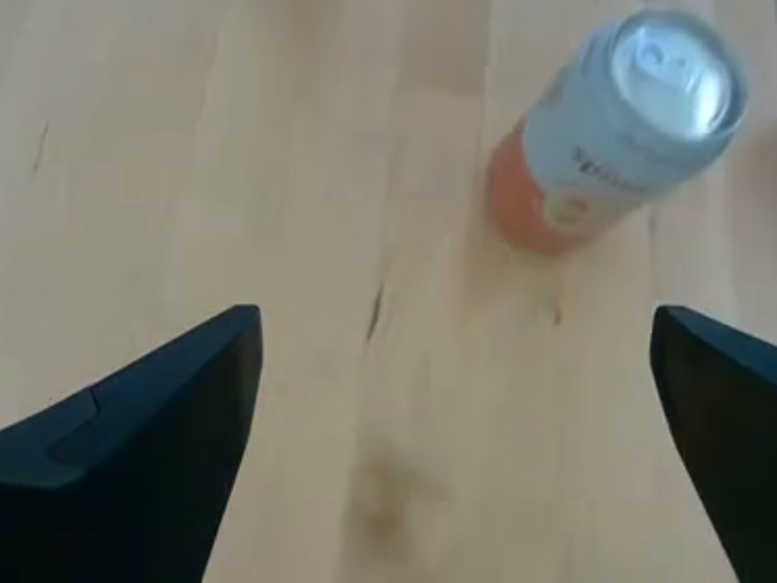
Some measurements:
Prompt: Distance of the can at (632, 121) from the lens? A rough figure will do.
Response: About 229 mm

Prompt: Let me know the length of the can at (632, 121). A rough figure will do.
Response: About 121 mm

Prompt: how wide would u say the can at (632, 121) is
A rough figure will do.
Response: About 59 mm

